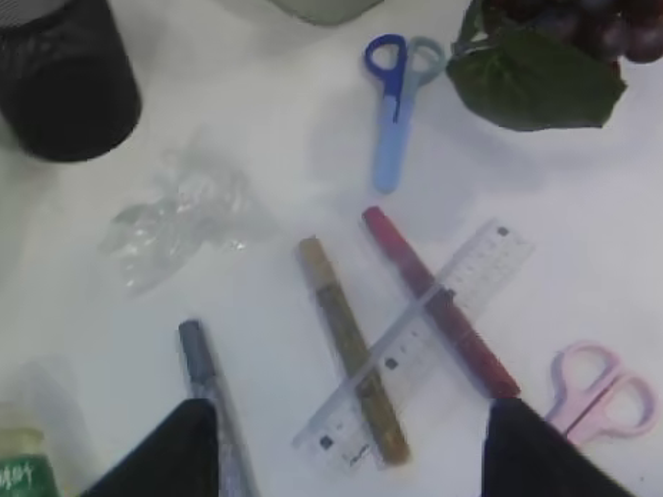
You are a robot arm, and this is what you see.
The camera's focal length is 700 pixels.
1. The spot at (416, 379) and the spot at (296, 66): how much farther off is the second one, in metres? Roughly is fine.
Roughly 0.11 m
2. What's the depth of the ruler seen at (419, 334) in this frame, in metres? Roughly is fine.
Roughly 0.36 m
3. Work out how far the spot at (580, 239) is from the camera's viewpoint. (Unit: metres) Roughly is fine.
Roughly 0.40 m
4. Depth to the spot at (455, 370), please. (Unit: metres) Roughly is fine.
Roughly 0.36 m
